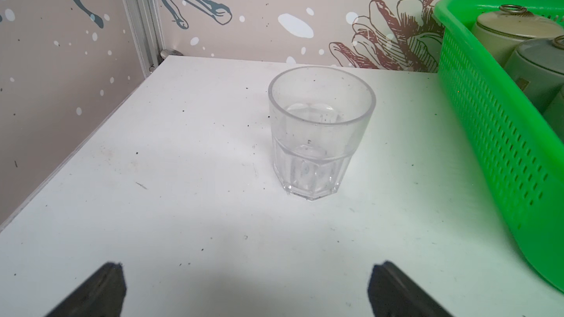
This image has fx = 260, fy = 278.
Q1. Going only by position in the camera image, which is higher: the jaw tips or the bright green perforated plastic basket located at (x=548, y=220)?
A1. the bright green perforated plastic basket located at (x=548, y=220)

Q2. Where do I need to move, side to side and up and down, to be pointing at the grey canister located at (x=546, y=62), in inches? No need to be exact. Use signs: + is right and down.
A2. +10, -1

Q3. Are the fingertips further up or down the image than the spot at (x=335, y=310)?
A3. up

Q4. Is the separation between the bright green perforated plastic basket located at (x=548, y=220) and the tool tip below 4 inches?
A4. no

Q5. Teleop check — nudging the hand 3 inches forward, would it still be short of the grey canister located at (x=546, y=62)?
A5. yes

